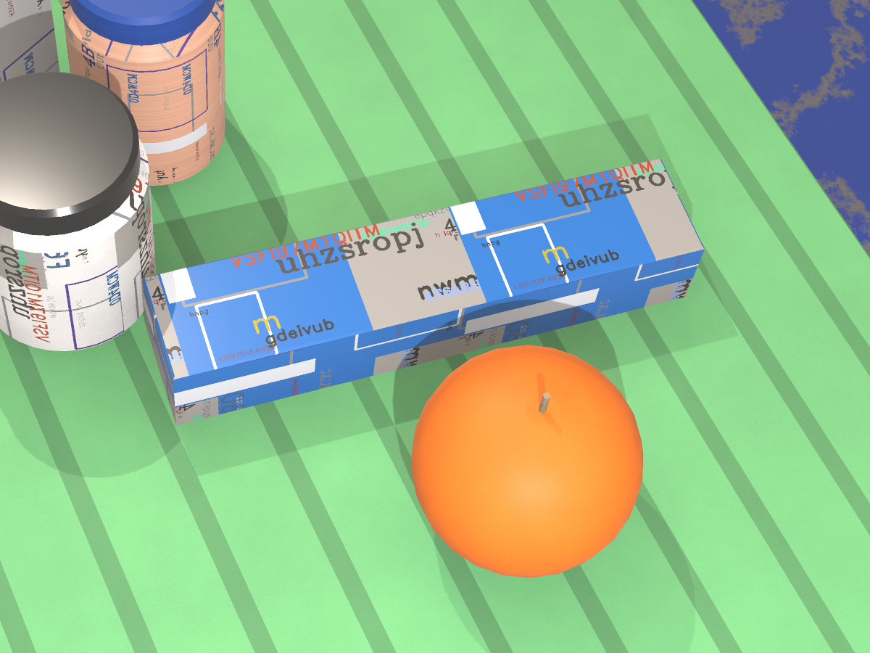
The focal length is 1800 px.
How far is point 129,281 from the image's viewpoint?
670 millimetres

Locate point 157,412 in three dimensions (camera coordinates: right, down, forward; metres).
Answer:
(-0.105, 0.033, 0.684)

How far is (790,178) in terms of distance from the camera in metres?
0.77

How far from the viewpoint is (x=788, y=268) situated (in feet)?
2.44

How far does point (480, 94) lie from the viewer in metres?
0.78

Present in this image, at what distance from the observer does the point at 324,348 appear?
66.8cm

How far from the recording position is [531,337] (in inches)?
28.21

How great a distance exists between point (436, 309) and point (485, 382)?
6.1 cm

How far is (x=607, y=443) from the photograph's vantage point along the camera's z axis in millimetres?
616

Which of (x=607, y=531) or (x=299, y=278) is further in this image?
(x=299, y=278)

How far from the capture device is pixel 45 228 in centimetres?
62.0

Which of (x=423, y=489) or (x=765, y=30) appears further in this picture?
(x=765, y=30)

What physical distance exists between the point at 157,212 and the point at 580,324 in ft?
0.58

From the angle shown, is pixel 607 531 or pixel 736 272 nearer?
pixel 607 531

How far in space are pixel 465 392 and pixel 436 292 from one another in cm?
6.8

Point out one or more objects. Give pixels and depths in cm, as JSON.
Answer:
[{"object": "box", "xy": [417, 289], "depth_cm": 67.9}]

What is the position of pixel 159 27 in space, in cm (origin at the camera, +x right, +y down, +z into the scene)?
(-9.9, -10.8, 65.1)

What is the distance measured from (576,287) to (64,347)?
0.20m
